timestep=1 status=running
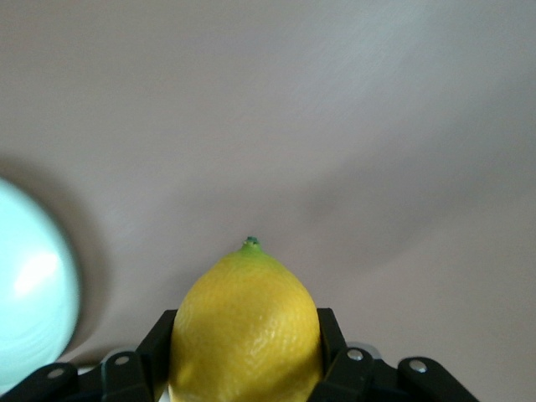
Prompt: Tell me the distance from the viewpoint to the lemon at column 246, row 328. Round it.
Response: 13 cm

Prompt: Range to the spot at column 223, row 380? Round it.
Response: 12 cm

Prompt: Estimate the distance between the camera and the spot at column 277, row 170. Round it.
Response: 25 cm

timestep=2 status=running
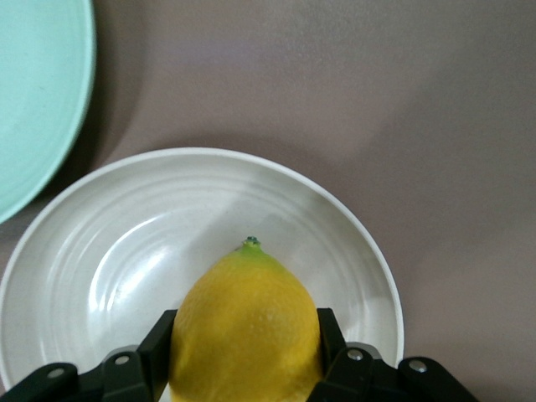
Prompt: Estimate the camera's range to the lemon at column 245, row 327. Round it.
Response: 11 cm

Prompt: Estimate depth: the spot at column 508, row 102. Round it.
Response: 16 cm

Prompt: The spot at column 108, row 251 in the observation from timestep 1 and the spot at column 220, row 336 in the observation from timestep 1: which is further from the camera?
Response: the spot at column 108, row 251 in the observation from timestep 1

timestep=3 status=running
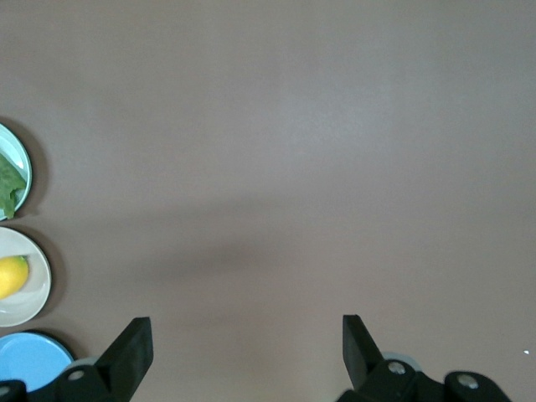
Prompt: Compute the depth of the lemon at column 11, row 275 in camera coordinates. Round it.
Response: 58 cm

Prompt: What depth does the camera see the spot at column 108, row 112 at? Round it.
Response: 59 cm

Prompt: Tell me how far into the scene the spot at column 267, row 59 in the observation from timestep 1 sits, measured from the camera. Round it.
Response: 23 cm

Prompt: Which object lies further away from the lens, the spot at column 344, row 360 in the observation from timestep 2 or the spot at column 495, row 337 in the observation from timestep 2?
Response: the spot at column 495, row 337 in the observation from timestep 2

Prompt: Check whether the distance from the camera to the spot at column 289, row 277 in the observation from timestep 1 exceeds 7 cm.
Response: yep

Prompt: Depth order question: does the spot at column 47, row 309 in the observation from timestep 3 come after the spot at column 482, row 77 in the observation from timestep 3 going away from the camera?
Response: yep

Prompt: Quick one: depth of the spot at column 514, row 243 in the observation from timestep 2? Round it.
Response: 17 cm

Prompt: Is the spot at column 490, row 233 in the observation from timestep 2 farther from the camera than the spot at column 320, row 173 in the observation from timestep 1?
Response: nope

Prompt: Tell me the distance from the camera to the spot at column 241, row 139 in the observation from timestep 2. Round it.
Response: 16 cm

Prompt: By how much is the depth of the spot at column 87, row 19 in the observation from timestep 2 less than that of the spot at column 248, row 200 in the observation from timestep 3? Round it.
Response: 47 cm

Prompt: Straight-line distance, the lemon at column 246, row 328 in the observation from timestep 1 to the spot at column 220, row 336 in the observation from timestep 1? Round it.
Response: 1 cm

